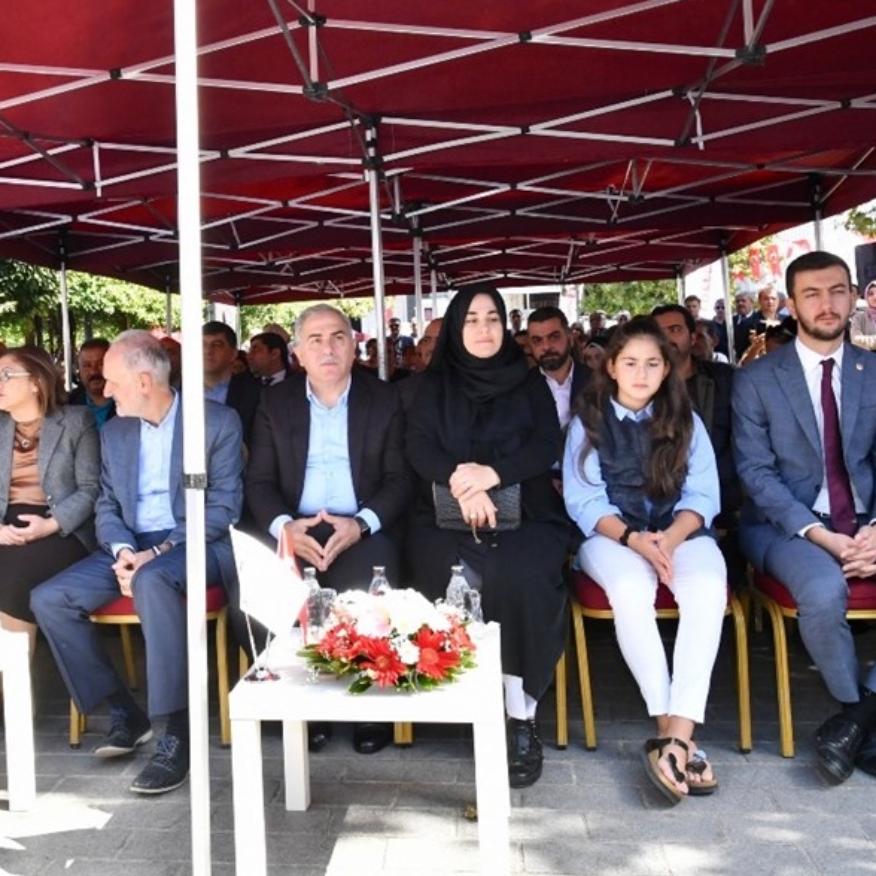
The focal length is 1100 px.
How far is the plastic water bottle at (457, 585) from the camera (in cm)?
334.2
